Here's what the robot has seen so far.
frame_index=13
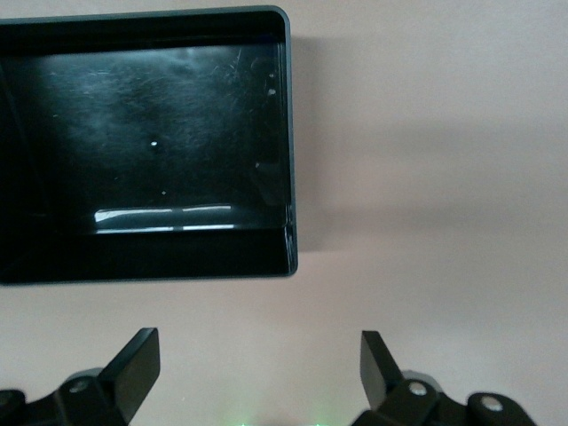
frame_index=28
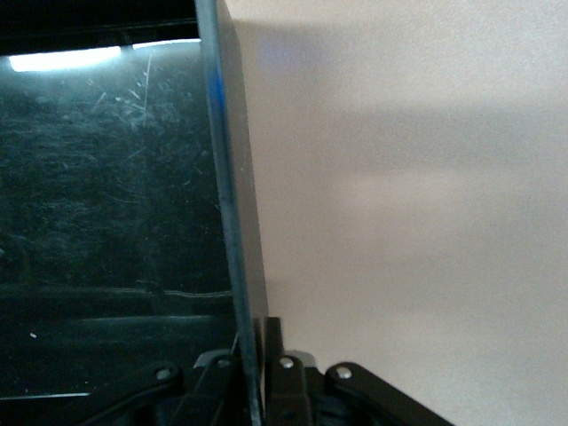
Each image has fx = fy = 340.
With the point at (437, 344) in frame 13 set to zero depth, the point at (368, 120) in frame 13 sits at -4.9 inches.
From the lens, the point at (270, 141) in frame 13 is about 15.7 inches away.
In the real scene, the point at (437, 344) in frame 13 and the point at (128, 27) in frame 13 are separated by 22.1 inches, point to point.
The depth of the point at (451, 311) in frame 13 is 19.4 inches.
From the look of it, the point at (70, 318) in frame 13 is 19.7 inches from the camera.
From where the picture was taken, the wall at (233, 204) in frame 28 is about 3.7 inches away.
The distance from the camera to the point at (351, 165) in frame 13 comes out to 16.2 inches.
